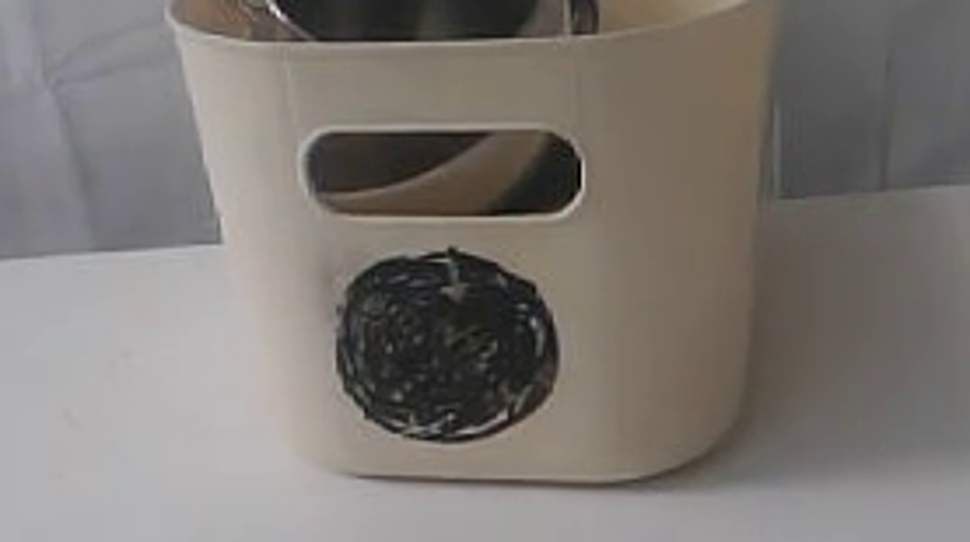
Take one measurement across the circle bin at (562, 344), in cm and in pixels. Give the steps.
Real span ≈ 15.8 cm
Edges: (204, 162), (761, 162)
Apparent span = 761 − 204 = 557 px
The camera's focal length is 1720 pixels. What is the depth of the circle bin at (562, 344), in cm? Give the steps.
Depth = focal length × real span / apparent span = 1720 × 15.8 / 557 = 48.8 cm
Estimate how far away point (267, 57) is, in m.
0.46
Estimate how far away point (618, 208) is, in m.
0.47
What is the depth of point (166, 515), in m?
0.54
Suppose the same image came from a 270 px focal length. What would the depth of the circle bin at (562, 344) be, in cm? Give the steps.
Depth = focal length × real span / apparent span = 270 × 15.8 / 557 = 7.7 cm
